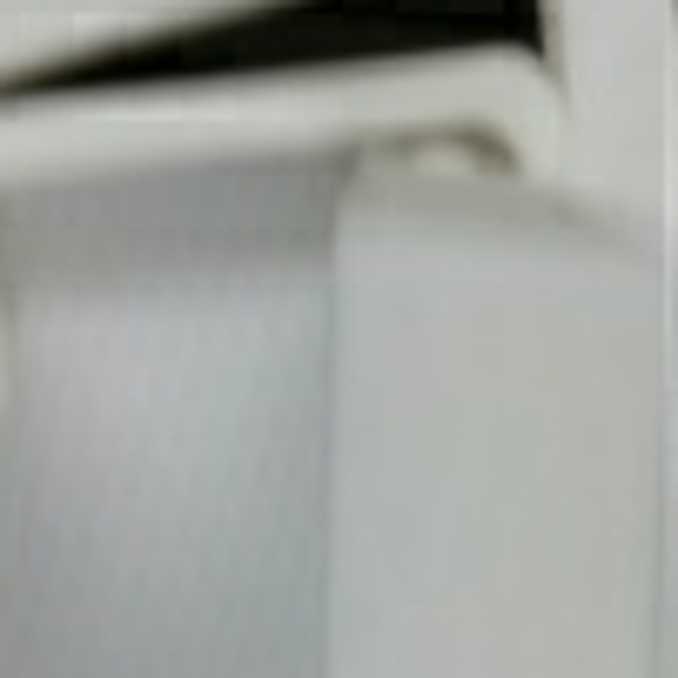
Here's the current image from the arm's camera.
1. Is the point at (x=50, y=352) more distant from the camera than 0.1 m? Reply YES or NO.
YES
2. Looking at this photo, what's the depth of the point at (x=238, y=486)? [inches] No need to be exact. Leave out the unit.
9
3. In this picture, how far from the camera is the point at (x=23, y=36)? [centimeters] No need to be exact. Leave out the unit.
19
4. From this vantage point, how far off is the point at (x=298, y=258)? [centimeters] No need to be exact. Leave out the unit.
22
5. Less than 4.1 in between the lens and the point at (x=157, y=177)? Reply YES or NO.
NO
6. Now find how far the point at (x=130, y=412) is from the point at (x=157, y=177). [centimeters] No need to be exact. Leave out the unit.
3
